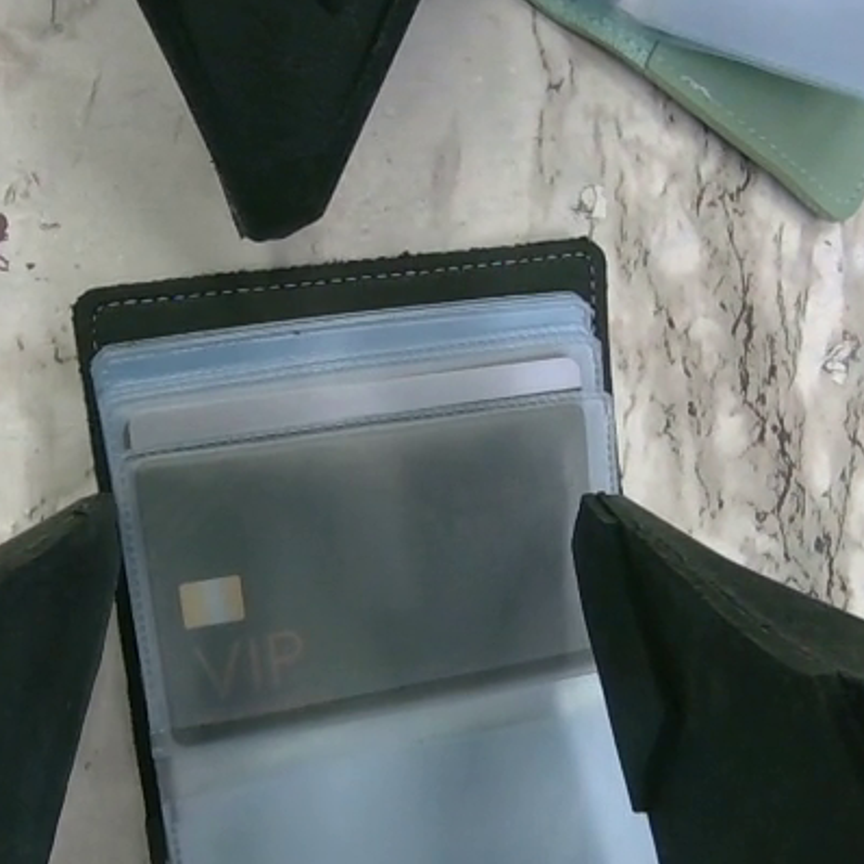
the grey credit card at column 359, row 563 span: 7.9 centimetres
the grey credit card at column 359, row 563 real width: 5.0 centimetres
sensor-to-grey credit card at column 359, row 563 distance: 15.8 centimetres
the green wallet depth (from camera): 18.4 centimetres
